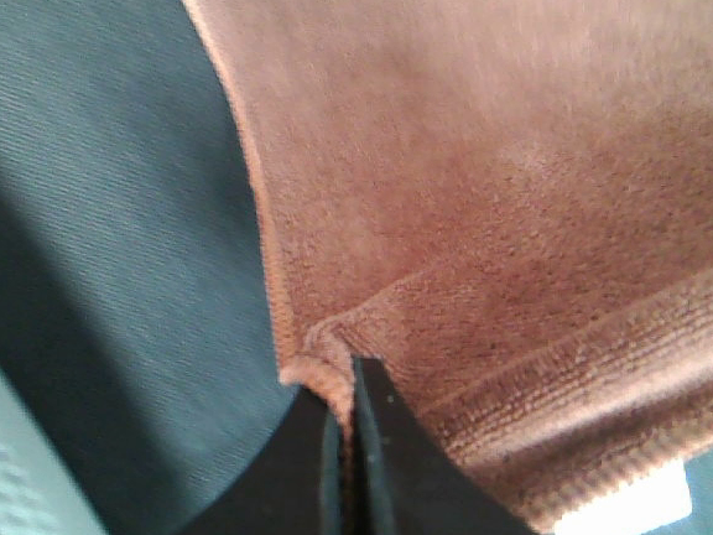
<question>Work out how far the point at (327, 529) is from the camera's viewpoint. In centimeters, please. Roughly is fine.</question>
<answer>7 cm</answer>
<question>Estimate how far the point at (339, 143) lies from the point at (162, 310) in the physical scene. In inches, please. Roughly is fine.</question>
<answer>4 in</answer>
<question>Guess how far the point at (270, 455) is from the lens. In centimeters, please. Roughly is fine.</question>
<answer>8 cm</answer>
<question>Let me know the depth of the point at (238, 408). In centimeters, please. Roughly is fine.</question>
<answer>25 cm</answer>
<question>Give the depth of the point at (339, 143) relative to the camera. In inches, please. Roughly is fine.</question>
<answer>9 in</answer>
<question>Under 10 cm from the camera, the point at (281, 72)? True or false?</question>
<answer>false</answer>
